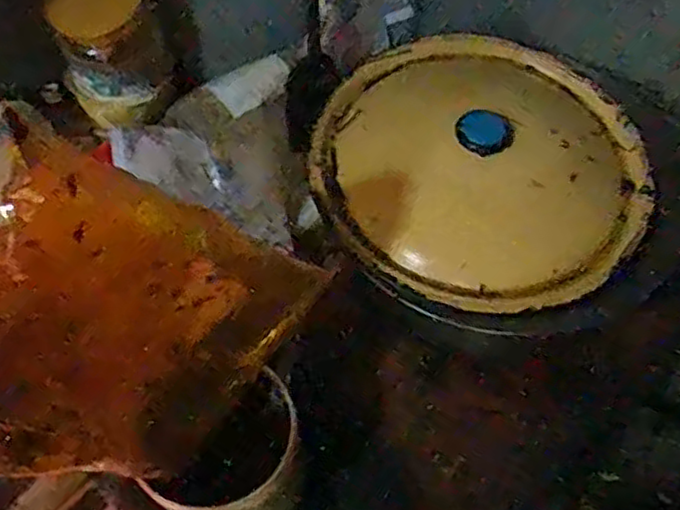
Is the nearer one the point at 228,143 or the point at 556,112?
the point at 556,112

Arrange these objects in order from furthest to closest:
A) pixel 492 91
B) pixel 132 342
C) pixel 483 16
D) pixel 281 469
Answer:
pixel 483 16
pixel 492 91
pixel 281 469
pixel 132 342

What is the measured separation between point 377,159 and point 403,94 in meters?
0.07

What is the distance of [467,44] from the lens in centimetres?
62.5

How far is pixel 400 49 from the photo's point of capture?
0.61m

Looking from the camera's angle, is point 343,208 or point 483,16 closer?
point 343,208

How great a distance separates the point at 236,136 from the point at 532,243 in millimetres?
296

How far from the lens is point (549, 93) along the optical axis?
0.56 m

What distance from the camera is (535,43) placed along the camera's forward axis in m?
0.63

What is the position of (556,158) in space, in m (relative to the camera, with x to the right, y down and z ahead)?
(0.164, -0.073, 0.527)

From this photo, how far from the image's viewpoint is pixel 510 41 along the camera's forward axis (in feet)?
2.06

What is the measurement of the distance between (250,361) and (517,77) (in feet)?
1.08

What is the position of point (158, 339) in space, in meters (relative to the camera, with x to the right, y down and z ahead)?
(-0.105, 0.049, 0.404)

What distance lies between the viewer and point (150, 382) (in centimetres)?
41.6

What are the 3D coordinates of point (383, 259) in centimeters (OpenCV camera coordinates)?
(3.2, 0.3, 50.6)

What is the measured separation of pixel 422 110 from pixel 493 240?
0.404ft

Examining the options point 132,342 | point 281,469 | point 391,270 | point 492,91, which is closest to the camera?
point 132,342

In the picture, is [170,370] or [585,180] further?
[585,180]

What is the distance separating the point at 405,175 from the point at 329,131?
85mm

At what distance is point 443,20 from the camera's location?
0.66 meters

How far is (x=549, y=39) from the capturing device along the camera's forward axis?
2.036 feet

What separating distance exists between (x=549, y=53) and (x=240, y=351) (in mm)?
390

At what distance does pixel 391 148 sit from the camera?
544mm
